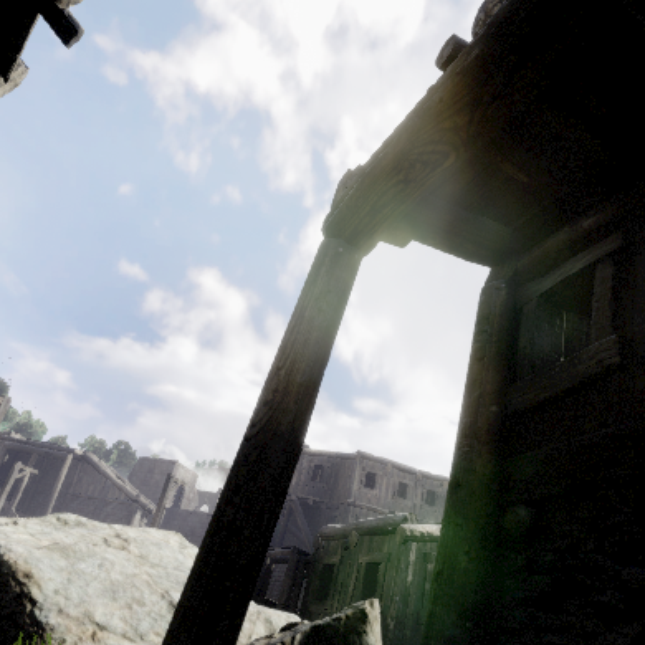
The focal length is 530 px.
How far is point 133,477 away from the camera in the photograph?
57280 mm

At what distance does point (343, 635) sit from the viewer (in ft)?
25.7

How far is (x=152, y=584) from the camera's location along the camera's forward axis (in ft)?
28.9

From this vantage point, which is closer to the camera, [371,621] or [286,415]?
[286,415]

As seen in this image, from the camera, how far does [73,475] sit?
4310 cm

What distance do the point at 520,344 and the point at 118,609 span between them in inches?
266

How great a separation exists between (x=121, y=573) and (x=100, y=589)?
57 cm

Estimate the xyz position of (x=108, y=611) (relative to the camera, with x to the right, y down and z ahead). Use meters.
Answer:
(-2.88, 3.99, 7.81)

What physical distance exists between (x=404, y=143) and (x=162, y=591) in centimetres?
793

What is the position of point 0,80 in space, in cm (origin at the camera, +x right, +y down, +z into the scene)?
(-348, -269, 642)

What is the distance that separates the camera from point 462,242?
5.75m

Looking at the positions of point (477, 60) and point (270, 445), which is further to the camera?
point (270, 445)

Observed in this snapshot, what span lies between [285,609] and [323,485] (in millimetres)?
16188

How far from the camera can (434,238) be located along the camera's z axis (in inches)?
223

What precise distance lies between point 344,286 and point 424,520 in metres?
29.0

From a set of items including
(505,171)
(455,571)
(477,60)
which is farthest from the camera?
(505,171)

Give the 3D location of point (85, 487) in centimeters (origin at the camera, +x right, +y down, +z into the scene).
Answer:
(-1743, 1234, 4281)

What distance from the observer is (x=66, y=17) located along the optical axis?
5.23m

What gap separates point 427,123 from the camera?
3.71 meters

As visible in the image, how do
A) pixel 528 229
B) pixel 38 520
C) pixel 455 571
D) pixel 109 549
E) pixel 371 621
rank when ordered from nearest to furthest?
pixel 455 571 → pixel 528 229 → pixel 371 621 → pixel 109 549 → pixel 38 520

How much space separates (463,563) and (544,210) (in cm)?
358

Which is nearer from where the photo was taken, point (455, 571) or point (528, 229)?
point (455, 571)

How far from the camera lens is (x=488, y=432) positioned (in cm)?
482
